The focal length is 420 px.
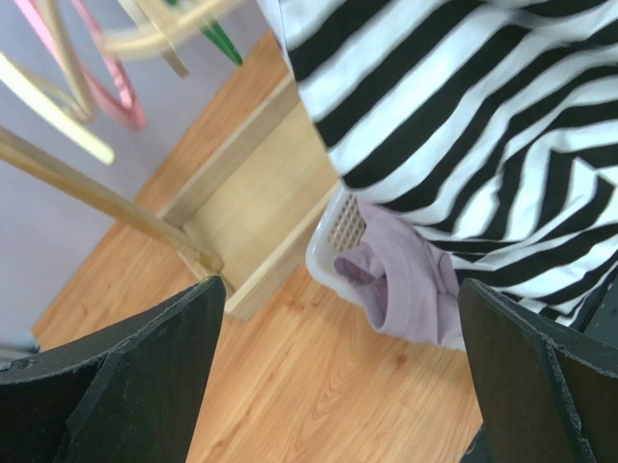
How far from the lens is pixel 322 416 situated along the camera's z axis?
0.53 meters

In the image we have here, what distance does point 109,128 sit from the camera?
0.73 m

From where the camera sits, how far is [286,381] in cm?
56.1

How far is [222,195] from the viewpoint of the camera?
0.73 m

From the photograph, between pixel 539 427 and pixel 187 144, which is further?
pixel 187 144

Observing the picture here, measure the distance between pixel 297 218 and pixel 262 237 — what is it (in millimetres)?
62

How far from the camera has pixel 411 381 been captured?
49.8 cm

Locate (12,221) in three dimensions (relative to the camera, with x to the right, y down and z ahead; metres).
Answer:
(-0.464, -0.015, 0.691)

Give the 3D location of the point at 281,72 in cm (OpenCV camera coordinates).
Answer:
(-5.0, -29.9, 79.5)

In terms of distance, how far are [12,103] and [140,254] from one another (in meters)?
0.29

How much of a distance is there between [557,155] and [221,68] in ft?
2.25

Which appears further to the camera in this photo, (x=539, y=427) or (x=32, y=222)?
(x=32, y=222)

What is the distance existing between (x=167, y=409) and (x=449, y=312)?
13.35 inches

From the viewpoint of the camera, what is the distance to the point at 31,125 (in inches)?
25.59

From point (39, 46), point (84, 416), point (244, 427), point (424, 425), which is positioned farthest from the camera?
point (39, 46)

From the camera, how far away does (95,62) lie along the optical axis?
26.37 inches

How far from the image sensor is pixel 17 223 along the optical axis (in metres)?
0.70
